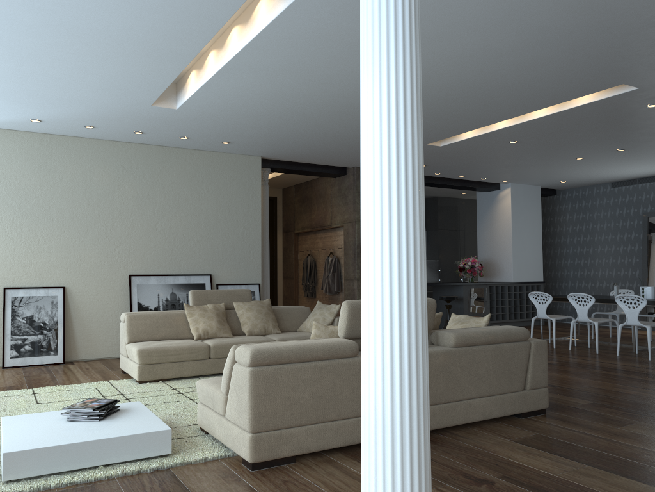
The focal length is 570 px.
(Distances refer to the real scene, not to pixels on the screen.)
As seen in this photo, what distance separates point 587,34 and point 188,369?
4879mm

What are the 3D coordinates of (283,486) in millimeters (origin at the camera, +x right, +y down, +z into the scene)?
(-236, 1275, 3012)

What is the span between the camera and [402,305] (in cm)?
143

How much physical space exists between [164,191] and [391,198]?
23.8ft

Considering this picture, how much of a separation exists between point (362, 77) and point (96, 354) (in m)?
7.17

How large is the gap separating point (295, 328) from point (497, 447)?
3923 millimetres

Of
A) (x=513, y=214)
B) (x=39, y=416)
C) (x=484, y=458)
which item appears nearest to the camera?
(x=484, y=458)

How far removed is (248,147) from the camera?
8.33m

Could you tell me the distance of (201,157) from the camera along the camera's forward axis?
8.50m

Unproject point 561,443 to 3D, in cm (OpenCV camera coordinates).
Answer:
(154, 130, 373)

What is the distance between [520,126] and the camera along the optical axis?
23.9ft

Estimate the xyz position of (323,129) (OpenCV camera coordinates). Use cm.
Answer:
(-5, -151, 737)

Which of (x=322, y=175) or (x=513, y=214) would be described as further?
(x=513, y=214)

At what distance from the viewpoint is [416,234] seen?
1.46 meters

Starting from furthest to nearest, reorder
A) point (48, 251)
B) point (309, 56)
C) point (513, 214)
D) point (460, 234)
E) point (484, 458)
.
point (460, 234), point (513, 214), point (48, 251), point (309, 56), point (484, 458)

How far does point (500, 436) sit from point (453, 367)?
1.81 feet

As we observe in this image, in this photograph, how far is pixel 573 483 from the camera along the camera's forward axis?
3.02 metres

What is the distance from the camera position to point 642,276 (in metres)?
11.1

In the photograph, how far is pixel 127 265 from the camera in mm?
7895

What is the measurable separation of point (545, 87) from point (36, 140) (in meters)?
6.23

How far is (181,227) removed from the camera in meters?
8.30

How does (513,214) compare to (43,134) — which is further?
(513,214)

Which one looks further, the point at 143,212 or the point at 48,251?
the point at 143,212
